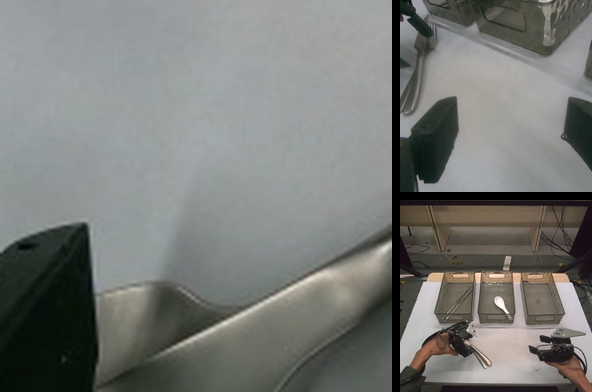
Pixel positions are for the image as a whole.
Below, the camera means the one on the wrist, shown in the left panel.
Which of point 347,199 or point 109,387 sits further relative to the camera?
point 347,199

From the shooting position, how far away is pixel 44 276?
8.1 centimetres

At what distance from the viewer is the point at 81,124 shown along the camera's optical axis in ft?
0.429

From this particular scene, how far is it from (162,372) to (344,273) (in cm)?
3.3

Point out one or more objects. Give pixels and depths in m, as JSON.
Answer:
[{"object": "fork", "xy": [146, 310], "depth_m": 0.123}, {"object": "knife", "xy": [264, 369], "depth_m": 0.105}]

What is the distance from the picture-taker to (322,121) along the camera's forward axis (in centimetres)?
12.1

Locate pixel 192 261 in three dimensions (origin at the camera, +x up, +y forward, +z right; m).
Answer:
(-0.012, 0.124, 0.000)

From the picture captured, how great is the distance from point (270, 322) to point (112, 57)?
0.059 metres

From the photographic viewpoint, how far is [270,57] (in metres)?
0.124

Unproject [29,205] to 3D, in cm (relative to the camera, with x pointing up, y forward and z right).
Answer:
(-0.2, 13.1, -3.1)

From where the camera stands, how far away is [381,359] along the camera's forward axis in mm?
115

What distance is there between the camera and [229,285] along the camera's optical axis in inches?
4.79

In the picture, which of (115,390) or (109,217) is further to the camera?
(109,217)

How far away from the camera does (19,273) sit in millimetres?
82

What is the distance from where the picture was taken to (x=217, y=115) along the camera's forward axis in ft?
0.412

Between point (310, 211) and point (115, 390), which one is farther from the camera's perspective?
point (310, 211)

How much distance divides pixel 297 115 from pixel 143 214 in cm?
3.4

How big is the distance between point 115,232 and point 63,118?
24 millimetres
